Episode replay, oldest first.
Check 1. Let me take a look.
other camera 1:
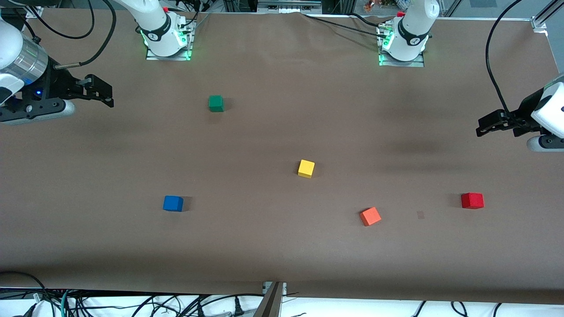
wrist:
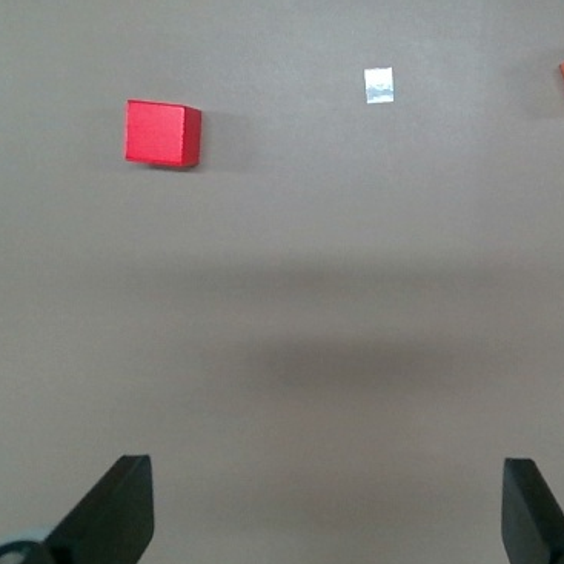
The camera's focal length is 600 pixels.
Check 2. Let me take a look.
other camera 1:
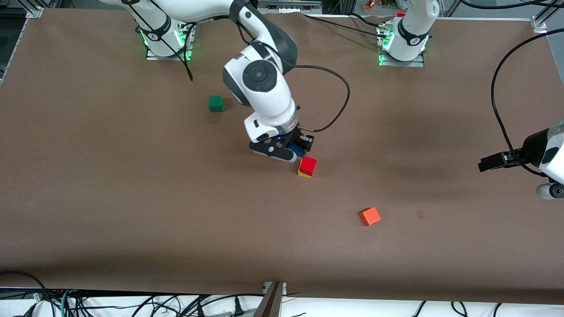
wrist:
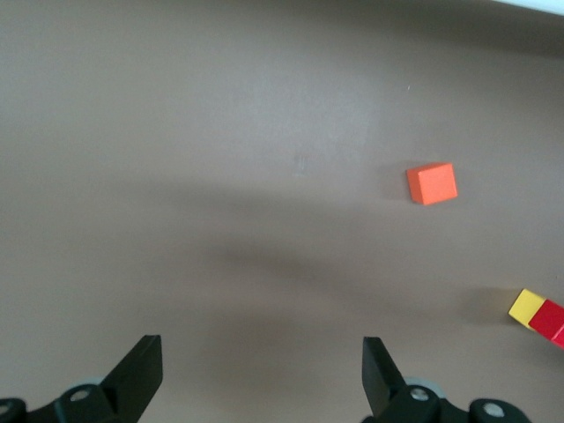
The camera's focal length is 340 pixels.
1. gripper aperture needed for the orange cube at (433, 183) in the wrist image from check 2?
~64 mm
